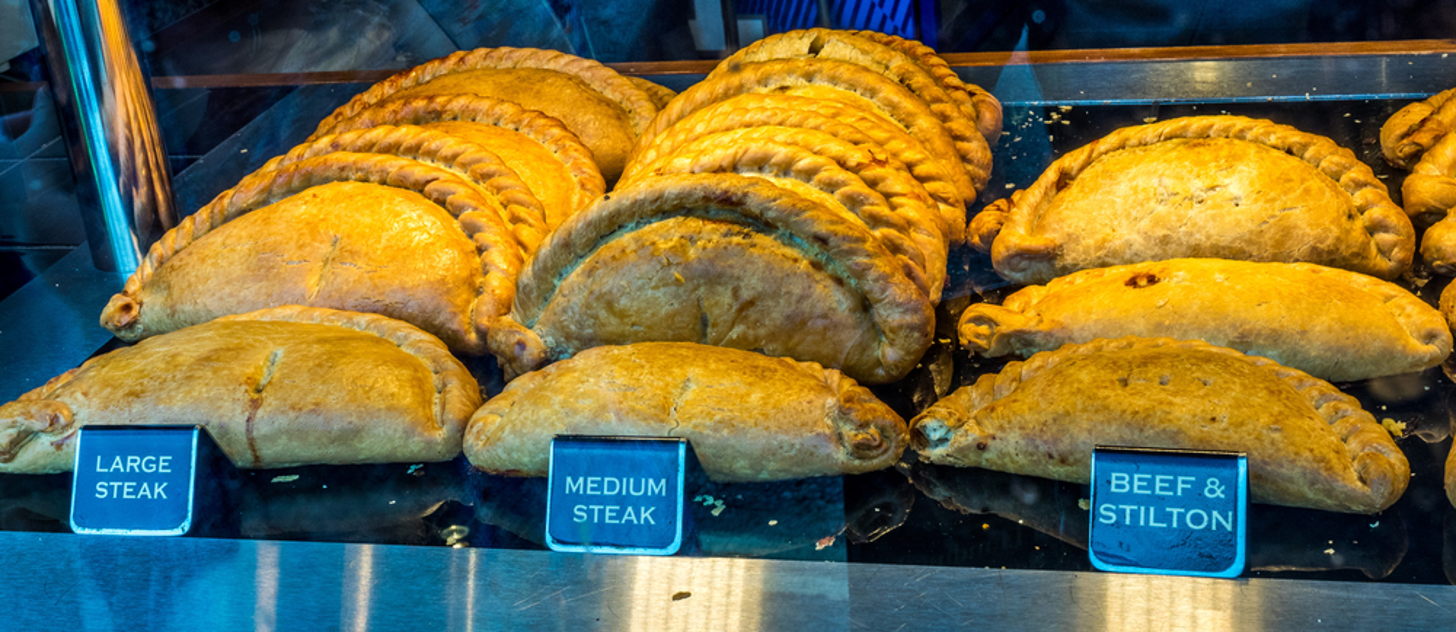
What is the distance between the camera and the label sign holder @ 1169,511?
49.8 cm.
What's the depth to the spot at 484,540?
57.2 cm.
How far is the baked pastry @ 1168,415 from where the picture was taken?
54.5 cm.
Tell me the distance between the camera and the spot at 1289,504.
54.9 cm.
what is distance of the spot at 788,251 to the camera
60.8 cm.
